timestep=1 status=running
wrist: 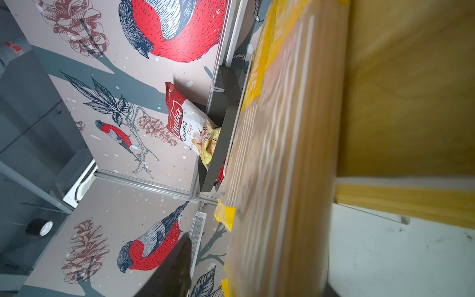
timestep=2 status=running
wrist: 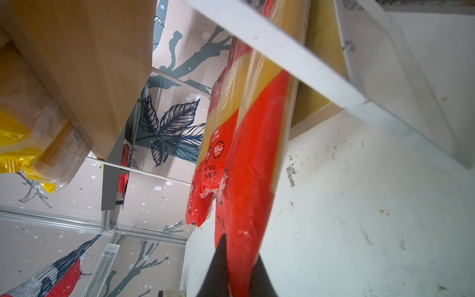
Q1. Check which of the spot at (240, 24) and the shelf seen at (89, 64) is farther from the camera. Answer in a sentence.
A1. The shelf seen at (89, 64) is the farther one.

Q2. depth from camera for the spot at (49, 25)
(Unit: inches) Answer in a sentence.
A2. I'd estimate 4.0 in.

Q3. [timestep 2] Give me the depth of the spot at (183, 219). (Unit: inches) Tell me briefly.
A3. About 34.9 in.

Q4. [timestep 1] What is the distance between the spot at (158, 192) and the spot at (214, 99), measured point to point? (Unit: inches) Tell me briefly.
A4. Somewhere around 29.5 in.

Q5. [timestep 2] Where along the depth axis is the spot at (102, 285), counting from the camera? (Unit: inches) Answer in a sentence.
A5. It's 26.8 in away.

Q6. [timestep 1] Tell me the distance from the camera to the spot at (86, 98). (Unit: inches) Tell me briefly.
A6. Close to 22.9 in.

